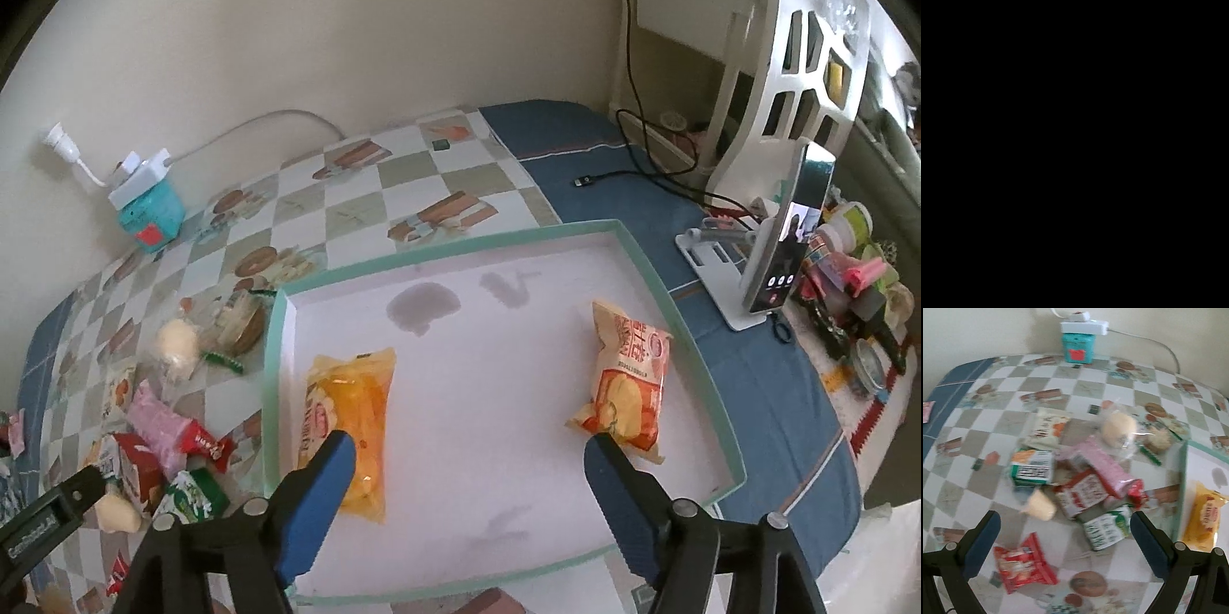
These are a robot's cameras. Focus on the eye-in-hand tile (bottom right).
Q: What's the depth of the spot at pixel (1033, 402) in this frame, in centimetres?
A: Roughly 31.6 cm.
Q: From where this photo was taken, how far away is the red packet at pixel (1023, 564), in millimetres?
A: The depth is 151 mm.
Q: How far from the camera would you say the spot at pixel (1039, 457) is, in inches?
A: I'd estimate 9.0 in.
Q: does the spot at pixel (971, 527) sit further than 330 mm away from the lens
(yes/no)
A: No
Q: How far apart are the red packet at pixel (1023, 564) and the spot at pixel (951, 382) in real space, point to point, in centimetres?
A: 63.9 cm or so.
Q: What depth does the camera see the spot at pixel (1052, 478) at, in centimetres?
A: Approximately 21.8 cm.
